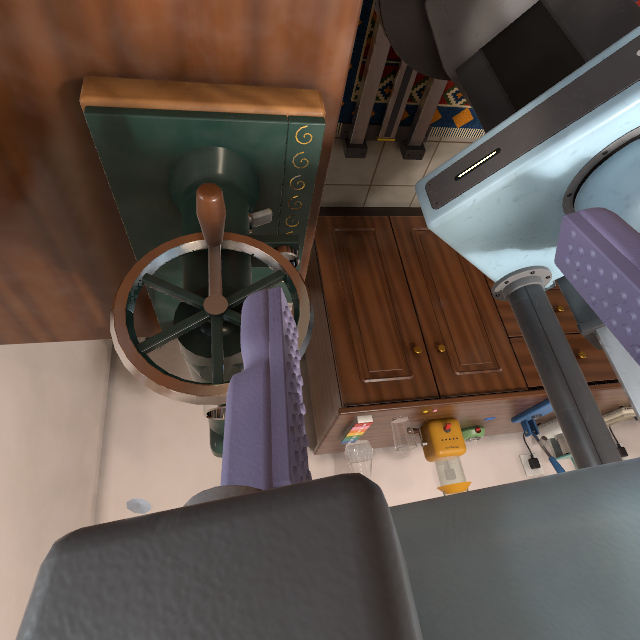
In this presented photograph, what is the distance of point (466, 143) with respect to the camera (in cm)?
148.2

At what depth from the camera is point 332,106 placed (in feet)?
1.465

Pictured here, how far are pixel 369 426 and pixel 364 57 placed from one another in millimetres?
1068

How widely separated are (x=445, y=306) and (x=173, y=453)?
3.622 feet

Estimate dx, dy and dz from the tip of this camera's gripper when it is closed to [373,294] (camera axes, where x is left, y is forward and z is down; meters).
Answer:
(-0.186, 1.301, -0.081)

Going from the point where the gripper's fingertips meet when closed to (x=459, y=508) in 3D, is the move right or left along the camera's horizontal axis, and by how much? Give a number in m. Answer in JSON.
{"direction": "right", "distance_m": 0.025}

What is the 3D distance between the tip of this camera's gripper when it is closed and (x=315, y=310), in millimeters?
1437

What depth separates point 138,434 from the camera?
5.176 ft

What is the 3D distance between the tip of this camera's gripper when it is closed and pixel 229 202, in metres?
0.317

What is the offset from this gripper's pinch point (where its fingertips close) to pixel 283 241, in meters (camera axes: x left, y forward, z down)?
(0.027, 0.293, -0.072)

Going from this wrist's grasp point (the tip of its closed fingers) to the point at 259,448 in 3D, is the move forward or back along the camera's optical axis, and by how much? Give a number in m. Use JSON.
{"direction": "back", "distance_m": 0.039}

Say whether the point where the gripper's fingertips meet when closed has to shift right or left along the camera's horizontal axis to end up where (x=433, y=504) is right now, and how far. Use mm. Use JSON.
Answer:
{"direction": "right", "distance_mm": 23}

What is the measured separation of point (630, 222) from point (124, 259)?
0.621 m

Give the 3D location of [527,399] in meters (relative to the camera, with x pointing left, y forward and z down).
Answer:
(-0.643, 1.324, 0.246)

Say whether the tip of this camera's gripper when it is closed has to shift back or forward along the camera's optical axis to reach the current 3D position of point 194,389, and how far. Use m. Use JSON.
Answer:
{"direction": "forward", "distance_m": 0.170}

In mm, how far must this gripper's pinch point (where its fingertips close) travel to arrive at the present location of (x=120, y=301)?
239

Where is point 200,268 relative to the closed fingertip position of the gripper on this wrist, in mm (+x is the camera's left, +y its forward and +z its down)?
(95, 248, -40)

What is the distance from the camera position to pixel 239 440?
8.2cm

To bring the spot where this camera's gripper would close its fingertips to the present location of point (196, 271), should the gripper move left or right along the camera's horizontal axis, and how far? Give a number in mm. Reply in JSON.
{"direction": "left", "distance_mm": 98}

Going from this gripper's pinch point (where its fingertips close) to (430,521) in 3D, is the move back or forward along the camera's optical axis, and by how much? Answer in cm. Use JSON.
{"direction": "back", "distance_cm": 6.6}
